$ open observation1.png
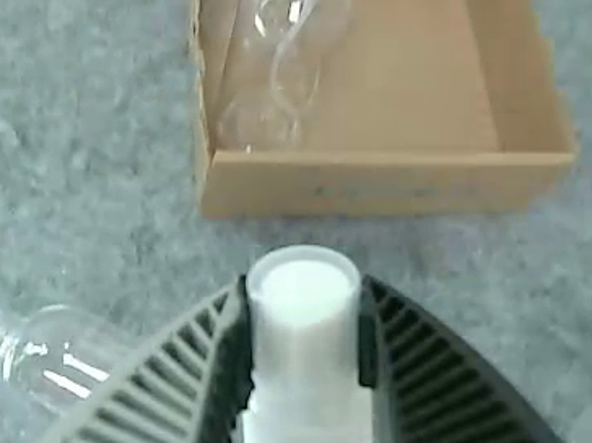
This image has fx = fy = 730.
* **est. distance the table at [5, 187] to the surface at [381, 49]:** 18.1 centimetres
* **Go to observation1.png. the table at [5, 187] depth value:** 29.5 centimetres
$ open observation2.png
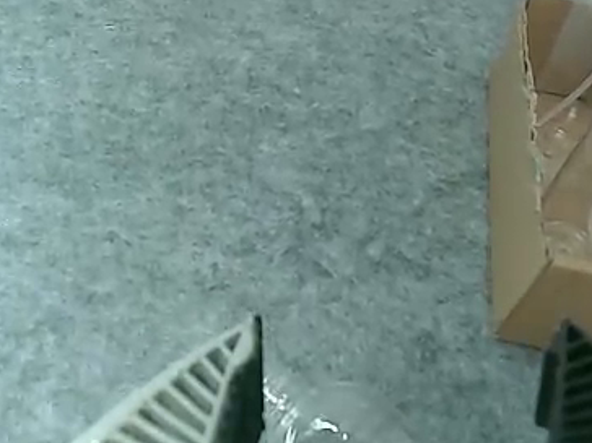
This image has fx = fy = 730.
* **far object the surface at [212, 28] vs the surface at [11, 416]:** the surface at [212, 28]
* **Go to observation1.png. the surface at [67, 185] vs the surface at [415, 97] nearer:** the surface at [67, 185]
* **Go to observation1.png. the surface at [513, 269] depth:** 31.6 centimetres
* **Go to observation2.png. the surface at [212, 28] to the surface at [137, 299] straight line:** 17.2 centimetres
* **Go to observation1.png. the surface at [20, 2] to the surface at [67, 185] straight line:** 9.2 centimetres
